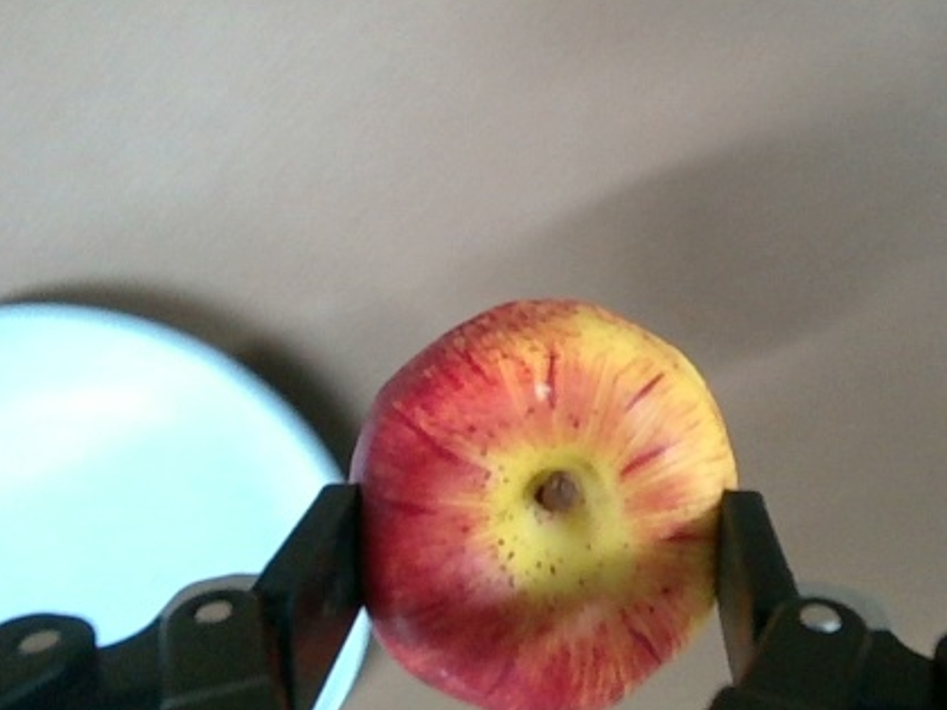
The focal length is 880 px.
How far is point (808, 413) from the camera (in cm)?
32.3
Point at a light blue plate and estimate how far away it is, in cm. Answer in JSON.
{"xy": [84, 463], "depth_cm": 30.0}
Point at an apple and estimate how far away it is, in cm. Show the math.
Pixel: (546, 458)
Edge pixels: (364, 530), (729, 488)
Span in the image = √((729 − 364)² + (530 − 488)²) = 367 px
True span ≈ 6.1 cm
Distance = focal length × true span ÷ span in the image = 880 × 6.1 ÷ 367 = 14.6 cm
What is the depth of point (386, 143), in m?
0.29
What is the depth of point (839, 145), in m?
0.30
